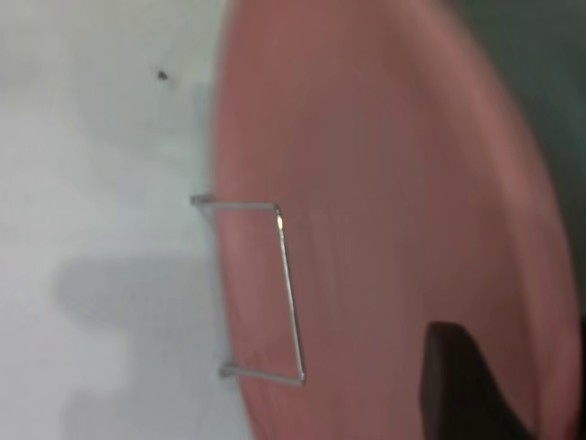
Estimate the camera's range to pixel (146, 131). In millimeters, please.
277
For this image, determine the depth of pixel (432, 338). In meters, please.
0.118
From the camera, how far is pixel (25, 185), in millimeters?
255
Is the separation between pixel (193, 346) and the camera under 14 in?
yes
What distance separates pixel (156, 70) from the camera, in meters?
0.281
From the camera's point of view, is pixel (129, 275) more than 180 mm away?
yes
